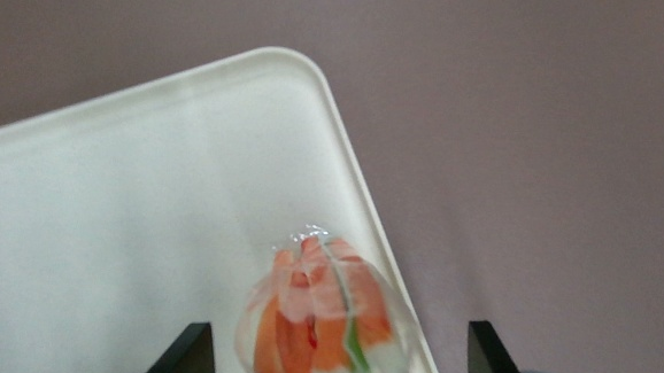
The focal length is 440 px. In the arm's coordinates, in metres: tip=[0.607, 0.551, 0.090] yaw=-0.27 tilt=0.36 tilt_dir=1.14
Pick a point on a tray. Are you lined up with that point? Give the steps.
Tray: pixel (149, 196)
Going straight down, the gripper lands at: (345, 324)
Gap right in the image ≈ -0.111 m
Gap up in the image ≈ 0.064 m
Image right, in the arm's axes = (cos(yaw), sin(yaw)) = (cos(-0.27), sin(-0.27)) = (0.964, -0.267)
Image up, in the arm's axes = (-sin(yaw), cos(yaw)) = (0.267, 0.964)
Move = gap right * image right + gap up * image up = -0.111 * (0.964, -0.267) + 0.064 * (0.267, 0.964) = (-0.090, 0.091) m
Target = tip + move = (0.607, 0.551) + (-0.090, 0.091) = (0.517, 0.642) m
Length of the move = sqrt((-0.090)^2 + 0.091^2) = 0.128 m
Lined up (within 0.02 m)? 0.128 >= 0.02, so no
